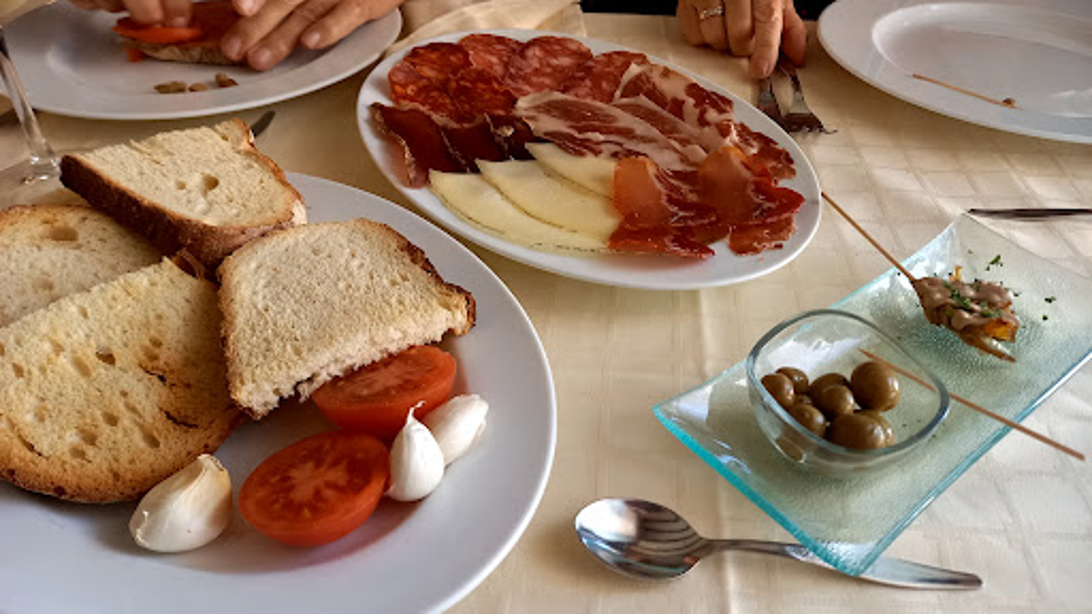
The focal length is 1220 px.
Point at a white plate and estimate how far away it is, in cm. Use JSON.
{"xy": [608, 261], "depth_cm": 64.7}
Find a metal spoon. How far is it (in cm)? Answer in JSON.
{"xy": [683, 546], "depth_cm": 51.1}
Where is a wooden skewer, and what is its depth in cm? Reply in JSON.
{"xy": [980, 408], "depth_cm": 55.5}
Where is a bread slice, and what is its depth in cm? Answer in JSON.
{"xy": [327, 308], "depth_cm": 56.4}
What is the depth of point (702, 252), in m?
0.651
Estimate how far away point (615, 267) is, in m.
0.641
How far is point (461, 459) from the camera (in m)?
0.518
